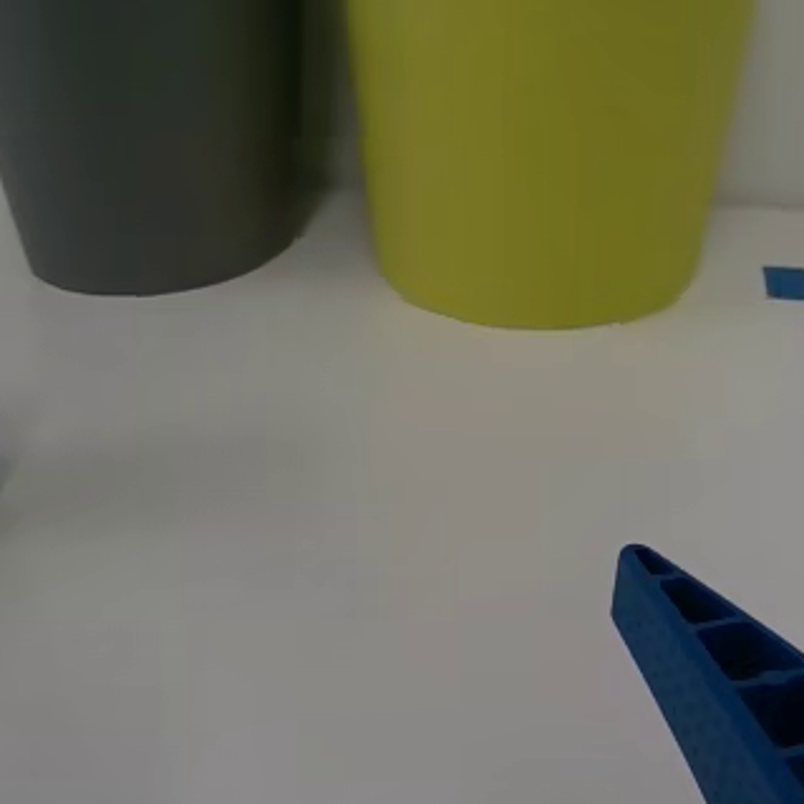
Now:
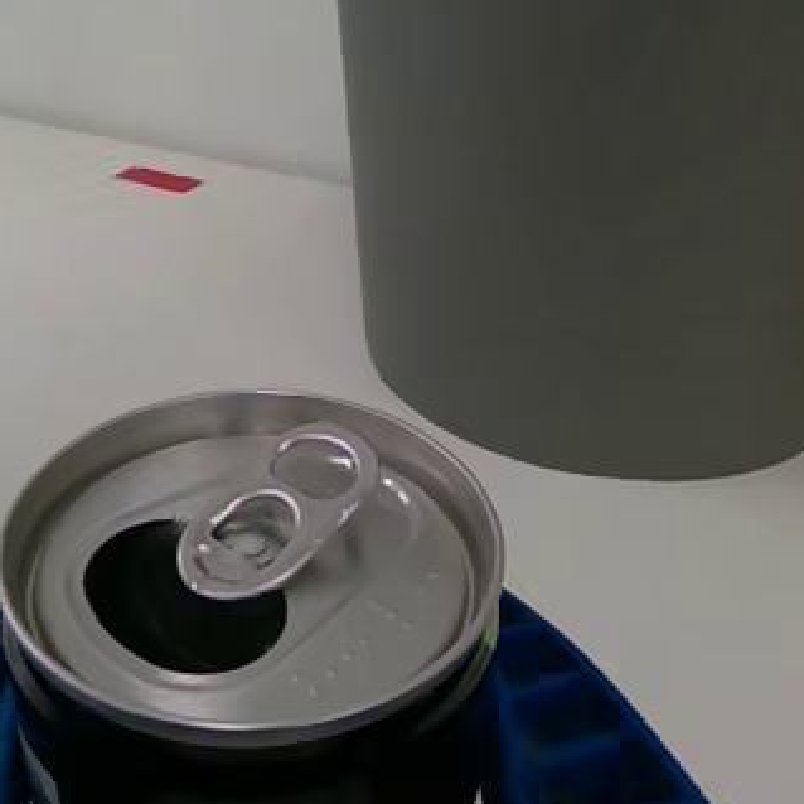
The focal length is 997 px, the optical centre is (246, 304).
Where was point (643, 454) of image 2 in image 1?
[167, 282]
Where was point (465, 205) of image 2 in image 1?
[45, 158]
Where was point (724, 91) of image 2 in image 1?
[149, 83]
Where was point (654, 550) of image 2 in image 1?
[167, 322]
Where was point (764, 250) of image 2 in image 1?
[195, 160]
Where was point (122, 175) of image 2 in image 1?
out of view
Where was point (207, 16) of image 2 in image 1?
out of view
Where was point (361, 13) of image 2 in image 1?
out of view
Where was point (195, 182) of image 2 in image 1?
out of view
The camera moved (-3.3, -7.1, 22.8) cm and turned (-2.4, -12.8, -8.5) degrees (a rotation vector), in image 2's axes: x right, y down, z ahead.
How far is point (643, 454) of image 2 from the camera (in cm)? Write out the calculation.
Same point in image 1: (167, 282)
Lens distortion: small
Without the rotation = (167, 282) rotated by (2.4, 12.8, 8.5) degrees = (398, 245)
Parallax in x = 398 - 643 = -245 px
Pixels from centre = 398 - 246 = 152 px
Depth = (focal length * move right - pixels from centre * move ahead) / parallax = (997 * (-3.3) - 152 * 22.8) / (-245) = (-3290.1 - 3465.6) / (-245) = -6755.7 / (-245) = 27.6 cm
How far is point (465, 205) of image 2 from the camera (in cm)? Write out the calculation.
Same point in image 1: (45, 158)
Lens distortion: small
Without the rotation = (45, 158) rotated by (2.4, 12.8, 8.5) degrees = (296, 106)
Parallax in x = 296 - 465 = -169 px
Pixels from centre = 296 - 246 = 50 px
Depth = (focal length * move right - pixels from centre * move ahead) / parallax = (997 * (-3.3) - 50 * 22.8) / (-169) = (-3290.1 - 1140) / (-169) = -4430.1 / (-169) = 26.2 cm
